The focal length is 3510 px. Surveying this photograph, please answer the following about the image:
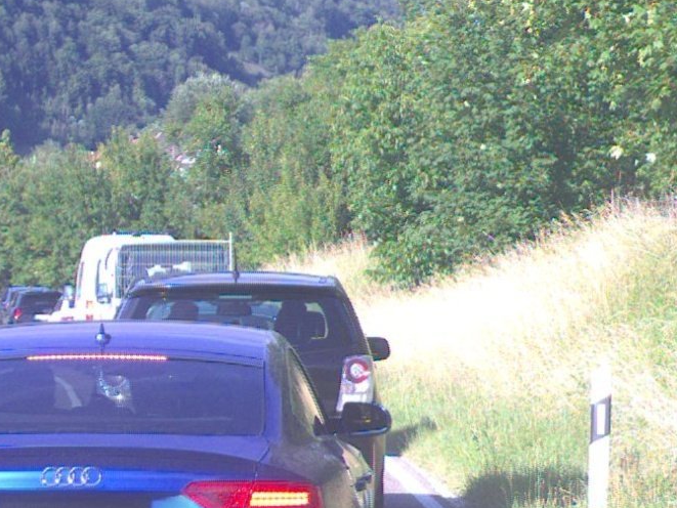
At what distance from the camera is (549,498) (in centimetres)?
2253

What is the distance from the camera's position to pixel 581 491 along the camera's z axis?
901 inches

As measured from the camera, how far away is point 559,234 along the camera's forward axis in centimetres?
6957

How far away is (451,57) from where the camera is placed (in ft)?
229

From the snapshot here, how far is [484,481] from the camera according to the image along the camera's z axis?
2690 cm

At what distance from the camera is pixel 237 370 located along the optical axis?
11723 mm

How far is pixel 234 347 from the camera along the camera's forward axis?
39.8 feet

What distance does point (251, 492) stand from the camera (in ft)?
36.0
